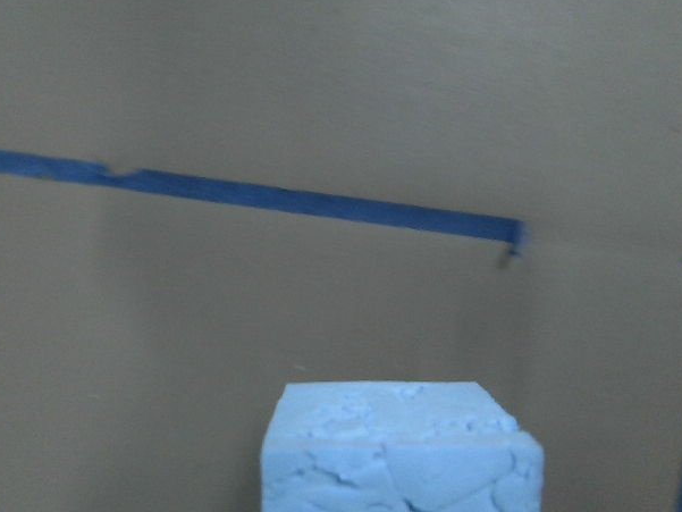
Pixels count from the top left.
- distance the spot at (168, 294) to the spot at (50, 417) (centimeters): 7
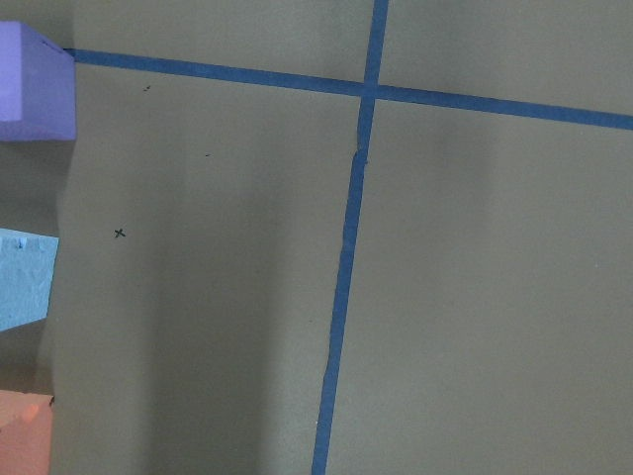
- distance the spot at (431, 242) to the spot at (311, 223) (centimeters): 9
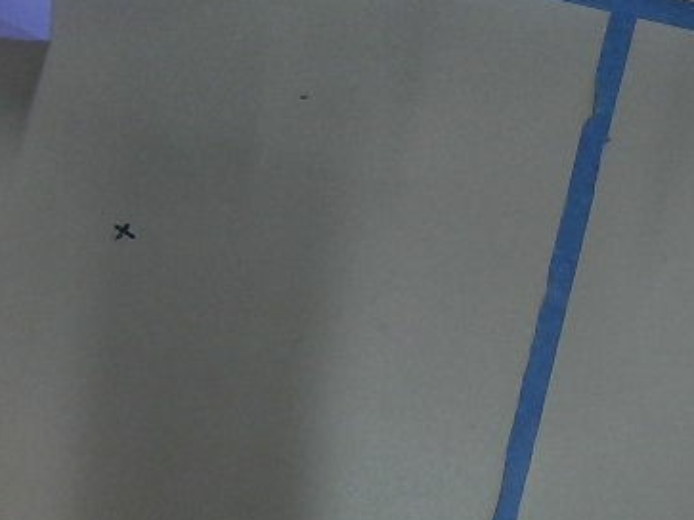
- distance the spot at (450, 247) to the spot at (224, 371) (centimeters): 10
